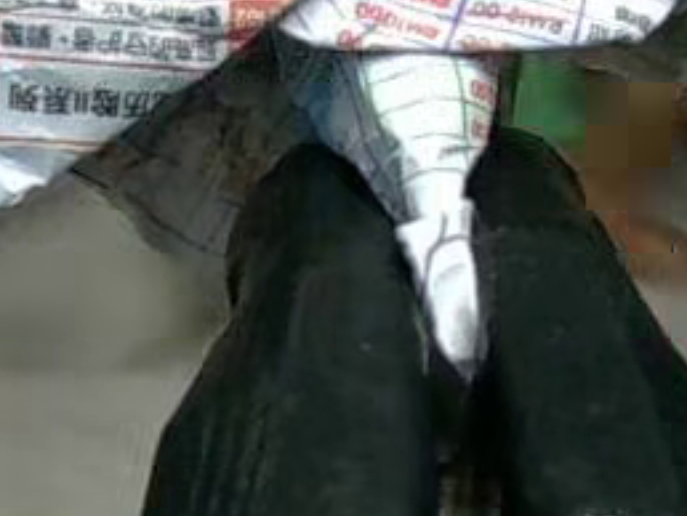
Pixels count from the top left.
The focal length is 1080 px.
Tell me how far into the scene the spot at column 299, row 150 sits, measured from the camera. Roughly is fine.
0.09 meters.
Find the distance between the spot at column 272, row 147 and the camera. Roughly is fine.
0.11 meters.
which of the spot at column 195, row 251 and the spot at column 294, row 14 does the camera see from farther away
The spot at column 195, row 251.
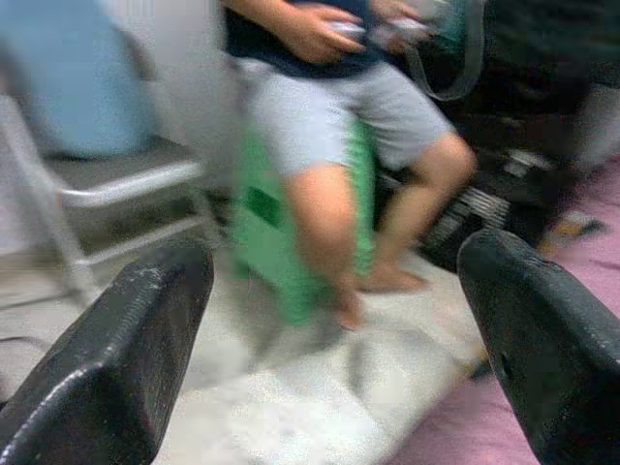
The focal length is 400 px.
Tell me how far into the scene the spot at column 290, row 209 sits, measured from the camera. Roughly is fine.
0.77 meters.
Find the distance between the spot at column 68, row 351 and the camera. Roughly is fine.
0.06 meters.
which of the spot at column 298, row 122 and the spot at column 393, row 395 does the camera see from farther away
The spot at column 393, row 395.
